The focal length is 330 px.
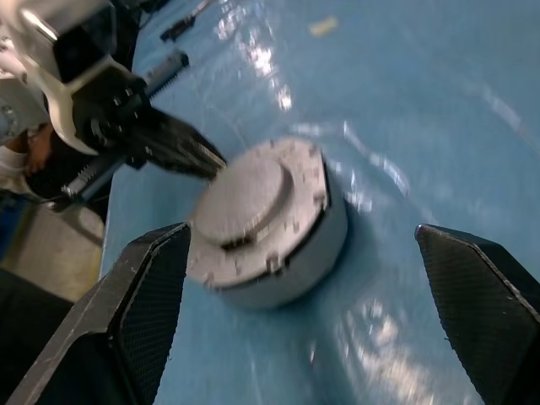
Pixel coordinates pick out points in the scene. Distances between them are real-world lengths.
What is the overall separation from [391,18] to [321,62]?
63 mm

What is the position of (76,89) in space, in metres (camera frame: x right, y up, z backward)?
(-0.112, 0.069, -0.193)

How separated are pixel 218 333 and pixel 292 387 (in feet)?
0.172

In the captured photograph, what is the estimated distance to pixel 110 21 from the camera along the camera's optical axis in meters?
0.176

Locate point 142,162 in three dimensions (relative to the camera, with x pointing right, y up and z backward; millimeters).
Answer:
(-86, 30, -229)

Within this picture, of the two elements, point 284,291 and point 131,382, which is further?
point 284,291

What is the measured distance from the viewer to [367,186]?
0.183 m

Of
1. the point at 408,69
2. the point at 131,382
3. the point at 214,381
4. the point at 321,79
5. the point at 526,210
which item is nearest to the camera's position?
the point at 131,382

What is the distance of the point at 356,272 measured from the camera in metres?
0.160

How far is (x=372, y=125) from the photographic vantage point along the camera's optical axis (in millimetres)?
206

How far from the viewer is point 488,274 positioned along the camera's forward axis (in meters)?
0.069

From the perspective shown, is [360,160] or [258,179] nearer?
[258,179]

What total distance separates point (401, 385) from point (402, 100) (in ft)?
0.518

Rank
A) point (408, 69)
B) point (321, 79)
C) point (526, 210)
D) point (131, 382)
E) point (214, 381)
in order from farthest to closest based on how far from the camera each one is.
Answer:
point (321, 79) → point (408, 69) → point (214, 381) → point (526, 210) → point (131, 382)

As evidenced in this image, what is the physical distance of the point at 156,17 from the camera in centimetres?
69.4

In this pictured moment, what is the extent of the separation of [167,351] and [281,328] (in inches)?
3.79

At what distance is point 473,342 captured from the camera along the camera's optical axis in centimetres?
7.2

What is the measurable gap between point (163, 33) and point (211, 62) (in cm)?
25.5

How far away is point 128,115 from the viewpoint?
20.2cm

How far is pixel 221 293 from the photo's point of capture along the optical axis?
0.152 m

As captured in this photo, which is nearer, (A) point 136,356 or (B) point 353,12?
(A) point 136,356

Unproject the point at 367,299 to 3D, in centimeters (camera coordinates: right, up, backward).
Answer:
(4.6, -4.2, -15.2)

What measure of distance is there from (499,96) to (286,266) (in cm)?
14.3
